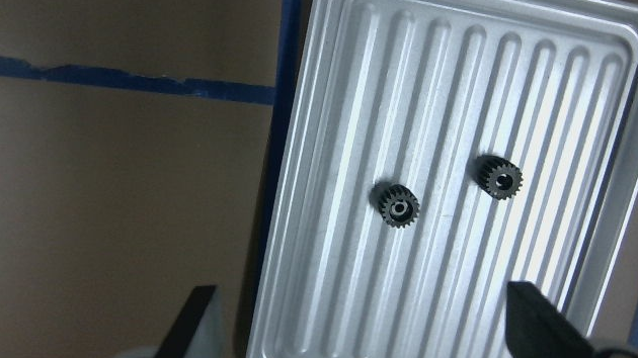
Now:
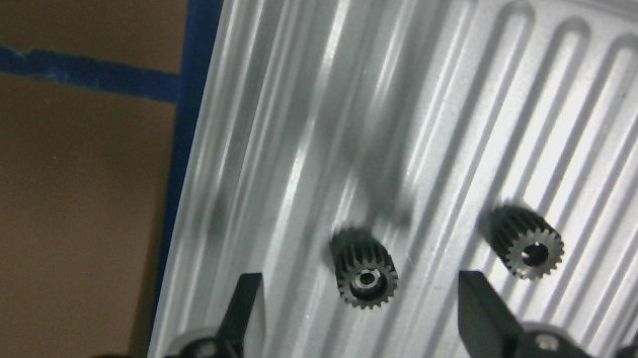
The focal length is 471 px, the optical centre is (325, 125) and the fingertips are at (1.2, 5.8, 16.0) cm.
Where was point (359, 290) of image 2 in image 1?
[394, 216]
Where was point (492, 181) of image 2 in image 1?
[473, 139]
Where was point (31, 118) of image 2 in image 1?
[185, 121]
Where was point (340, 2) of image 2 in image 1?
[369, 35]
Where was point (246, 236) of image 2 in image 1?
[319, 187]
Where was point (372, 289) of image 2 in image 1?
[403, 215]
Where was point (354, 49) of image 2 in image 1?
[380, 62]
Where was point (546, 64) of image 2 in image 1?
[497, 61]
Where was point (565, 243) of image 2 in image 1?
[525, 176]
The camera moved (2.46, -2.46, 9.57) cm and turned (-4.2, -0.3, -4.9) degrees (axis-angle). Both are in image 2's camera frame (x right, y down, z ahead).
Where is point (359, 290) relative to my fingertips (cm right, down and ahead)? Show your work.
In image 1: (394, 216)
Lens distortion: small
With the camera's turn undone = (394, 216) rotated by (4.2, 0.3, 4.9) degrees = (389, 186)
Disparity in y = 186 - 290 = -104 px
Pixels from centre = 186 - 125 = 61 px
Depth = (focal length * move down - pixels from centre * move ahead) / disparity = (471 * (-2.46) - 61 * 9.57) / (-104) = (-1158.66 - 583.77) / (-104) = -1742.43 / (-104) = 16.8 cm
Right of the camera = (x - centre x) * depth / focal length = (359 - 325) * 16.8 / 471 = 1.2 cm
Down from the camera = (y - centre y) * depth / focal length = (290 - 125) * 16.8 / 471 = 5.9 cm
From the fingertips = (right, down, depth) - fingertips = (1.2, 5.9, 16.8) - (1.2, 5.8, 16.0) = (0.0, 0.1, 0.8) cm
If I closed now, would that point be between the fingertips? maybe
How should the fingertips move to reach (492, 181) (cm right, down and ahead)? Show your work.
In image 1: (473, 139)
Lens distortion: small
With the camera's turn undone = (473, 139) rotated by (4.2, 0.3, 4.9) degrees = (475, 117)
Disparity in y = 117 - 181 = -64 px
Pixels from centre = 117 - 125 = -8 px
Depth = (focal length * move down - pixels from centre * move ahead) / disparity = (471 * (-2.46) - (-8) * 9.57) / (-64) = (-1158.66 - (-76.56)) / (-64) = -1082.1 / (-64) = 16.9 cm
Right of the camera = (x - centre x) * depth / focal length = (492 - 325) * 16.9 / 471 = 6.0 cm
Down from the camera = (y - centre y) * depth / focal length = (181 - 125) * 16.9 / 471 = 2.0 cm
From the fingertips = (right, down, depth) - fingertips = (6.0, 2.0, 16.9) - (1.2, 5.8, 16.0) = (4.8, -3.8, 0.9) cm
If I closed now, would that point be between the fingertips? no
